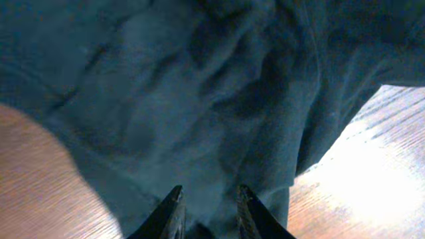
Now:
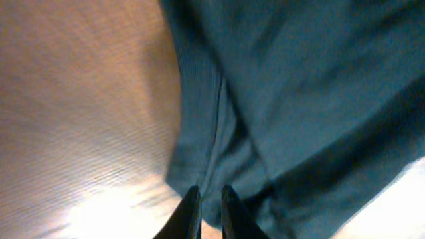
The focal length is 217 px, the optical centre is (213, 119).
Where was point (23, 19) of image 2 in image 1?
out of view
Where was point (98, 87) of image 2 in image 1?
[53, 208]
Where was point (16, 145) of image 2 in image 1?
out of view
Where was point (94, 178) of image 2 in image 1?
out of view
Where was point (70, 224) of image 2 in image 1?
out of view
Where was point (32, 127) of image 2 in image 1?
out of view
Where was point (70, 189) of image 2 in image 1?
out of view
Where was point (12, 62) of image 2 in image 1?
out of view
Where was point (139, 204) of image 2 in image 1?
out of view
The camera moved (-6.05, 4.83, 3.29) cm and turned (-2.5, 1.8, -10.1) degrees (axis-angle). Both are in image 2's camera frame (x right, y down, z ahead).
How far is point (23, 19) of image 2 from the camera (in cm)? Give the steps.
Same point in image 1: out of view, so can't triangulate
Depth ≈ 9.2 cm
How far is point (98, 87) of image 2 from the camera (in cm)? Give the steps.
Same point in image 1: (53, 208)
Lens distortion: small
With the camera's turn undone = (53, 208) rotated by (2.5, -1.8, 10.1) degrees = (32, 169)
Disparity in y = 169 - 87 = 82 px
Pixels from centre = 169 - 119 = 50 px
Depth = (focal length · move down - pixels from centre · move ahead) / disparity = (217 · 4.83 - 50 · 3.29) / 82 = (1048.11 - 164.5) / 82 = 883.61 / 82 = 10.8 cm
